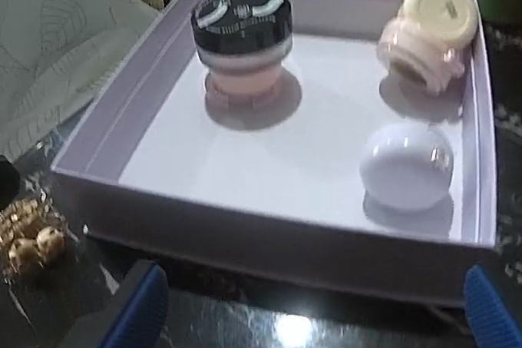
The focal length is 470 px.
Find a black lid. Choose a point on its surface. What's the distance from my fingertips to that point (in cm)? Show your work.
Where the fingertips would meet: pixel (319, 269), depth ≈ 12.9 cm
Black lid: pixel (240, 21), depth ≈ 29.5 cm
Ahead = object depth - fingertip depth = 29.5 - 12.9 = 16.6 cm
Right of the fingertips ≈ -4.9 cm
Down from the fingertips ≈ -11.2 cm
Distance = √(ahead² + right² + down²) = √(16.6² + (-4.9)² + (-11.2)²) = 20.6 cm
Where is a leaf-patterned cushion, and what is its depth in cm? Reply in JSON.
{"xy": [14, 4], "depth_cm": 70.9}
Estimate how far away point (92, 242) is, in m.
0.26
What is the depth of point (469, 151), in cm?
27.6
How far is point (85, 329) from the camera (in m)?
0.08
